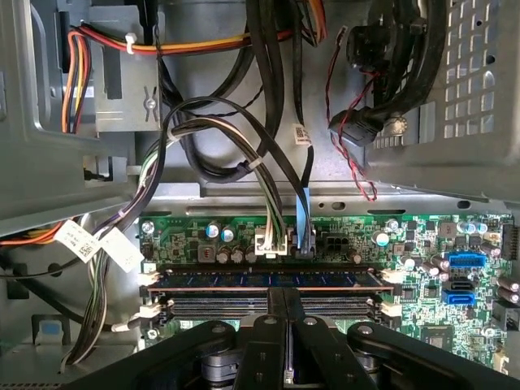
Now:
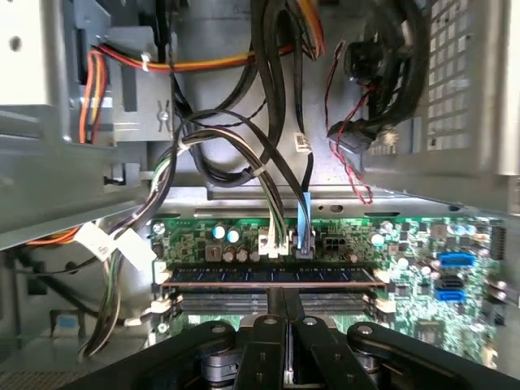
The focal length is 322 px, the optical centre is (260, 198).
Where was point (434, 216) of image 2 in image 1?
[442, 214]
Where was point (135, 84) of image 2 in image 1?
[119, 68]
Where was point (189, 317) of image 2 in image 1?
[181, 322]
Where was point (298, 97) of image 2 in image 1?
[297, 87]
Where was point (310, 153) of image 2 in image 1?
[310, 147]
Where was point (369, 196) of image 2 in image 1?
[373, 192]
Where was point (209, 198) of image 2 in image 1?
[202, 195]
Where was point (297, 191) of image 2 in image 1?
[297, 186]
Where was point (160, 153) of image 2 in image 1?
[148, 145]
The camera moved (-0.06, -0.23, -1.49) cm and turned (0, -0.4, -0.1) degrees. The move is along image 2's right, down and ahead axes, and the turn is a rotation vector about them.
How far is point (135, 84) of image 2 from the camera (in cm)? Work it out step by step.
In image 1: (119, 68)
Lens distortion: small
Corrected for the turn = (119, 68) rotated by (0, 0.4, 0.1) degrees = (122, 68)
Shift in y = 68 - 84 = -16 px
Pixels from centre = 68 - 198 = -130 px
Depth = (focal length * move down - pixels from centre * move ahead) / shift = (322 * (-0.23) - (-130) * (-1.49)) / (-16) = (-74.06 - 193.7) / (-16) = -267.76 / (-16) = 16.7 cm
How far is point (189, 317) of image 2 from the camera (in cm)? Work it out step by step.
In image 1: (181, 322)
Lens distortion: small
Corrected for the turn = (181, 322) rotated by (0, 0.4, 0.1) degrees = (183, 322)
Shift in x = 183 - 189 = -6 px, too small to triangulate
Estimated depth: about 23.2 cm
